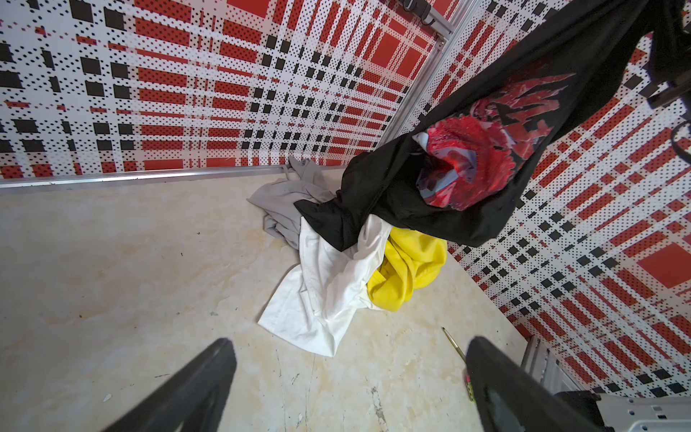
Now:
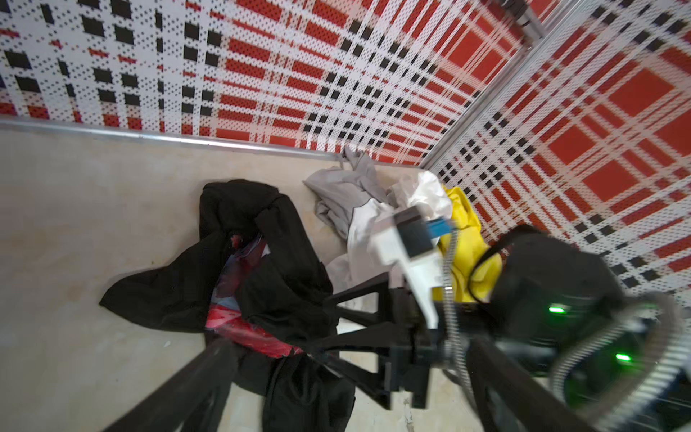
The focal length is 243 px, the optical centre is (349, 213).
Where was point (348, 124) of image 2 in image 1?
[287, 135]
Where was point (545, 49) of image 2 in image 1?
[456, 42]
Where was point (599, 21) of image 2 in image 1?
[493, 14]
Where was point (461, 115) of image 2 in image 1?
[396, 110]
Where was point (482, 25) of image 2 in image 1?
[395, 27]
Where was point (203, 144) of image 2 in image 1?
[130, 180]
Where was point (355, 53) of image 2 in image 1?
[278, 67]
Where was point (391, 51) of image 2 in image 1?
[314, 60]
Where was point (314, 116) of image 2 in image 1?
[250, 132]
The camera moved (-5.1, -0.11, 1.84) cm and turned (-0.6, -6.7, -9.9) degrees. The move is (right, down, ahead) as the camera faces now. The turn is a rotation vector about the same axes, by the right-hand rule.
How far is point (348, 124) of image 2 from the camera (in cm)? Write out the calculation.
Same point in image 1: (287, 135)
Lens distortion: small
Without the rotation = (287, 135) rotated by (0.6, 6.7, 9.9) degrees = (330, 127)
Parallax in x = 330 - 348 = -18 px
Pixels from centre = 330 - 349 = -19 px
Depth = (focal length * move right - pixels from centre * move ahead) / parallax = (243 * (-5.1) - (-19) * 1.84) / (-18) = (-1239.3 - (-34.96)) / (-18) = -1204.34 / (-18) = 66.9 cm
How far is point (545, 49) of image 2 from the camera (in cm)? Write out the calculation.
Same point in image 1: (456, 42)
Lens distortion: small, but non-square pixels can throw off triangulation
Depth ≈ 64.4 cm
